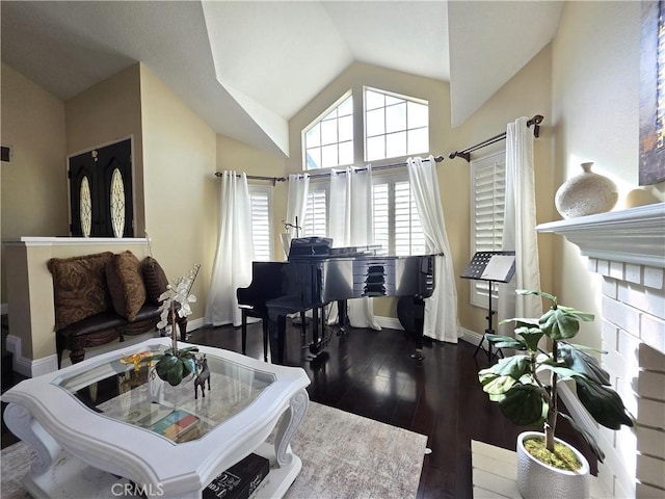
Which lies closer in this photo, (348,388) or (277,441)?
(277,441)

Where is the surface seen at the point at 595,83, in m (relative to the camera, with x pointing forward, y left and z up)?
(1.60, -1.54, 0.97)

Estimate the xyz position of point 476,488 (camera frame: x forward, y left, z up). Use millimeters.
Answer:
(1289, -681, -1129)

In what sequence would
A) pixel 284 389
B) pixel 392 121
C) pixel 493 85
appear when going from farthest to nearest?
pixel 392 121 → pixel 493 85 → pixel 284 389

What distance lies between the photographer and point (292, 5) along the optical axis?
2764 millimetres

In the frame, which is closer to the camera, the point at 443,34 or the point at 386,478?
the point at 386,478

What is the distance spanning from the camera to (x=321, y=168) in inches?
159

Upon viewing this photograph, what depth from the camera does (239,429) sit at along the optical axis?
101 cm

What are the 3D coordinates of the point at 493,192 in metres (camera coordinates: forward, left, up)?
(2.82, -1.66, 0.59)

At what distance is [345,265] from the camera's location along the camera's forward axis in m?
2.52

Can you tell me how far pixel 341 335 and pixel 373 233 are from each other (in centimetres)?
138

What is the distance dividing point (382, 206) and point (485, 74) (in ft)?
5.61

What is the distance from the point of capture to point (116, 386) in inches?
58.0

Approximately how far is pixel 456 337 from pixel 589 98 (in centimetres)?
243

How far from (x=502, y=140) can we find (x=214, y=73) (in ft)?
10.3

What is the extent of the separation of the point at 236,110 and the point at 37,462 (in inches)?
140

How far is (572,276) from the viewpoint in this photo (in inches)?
76.4

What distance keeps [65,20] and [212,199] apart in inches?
87.7

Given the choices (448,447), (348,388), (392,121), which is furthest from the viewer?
(392,121)

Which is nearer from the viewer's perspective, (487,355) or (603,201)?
(603,201)

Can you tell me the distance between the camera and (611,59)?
4.76 feet

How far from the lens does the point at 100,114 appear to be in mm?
3541

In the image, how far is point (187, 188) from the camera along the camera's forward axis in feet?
11.9
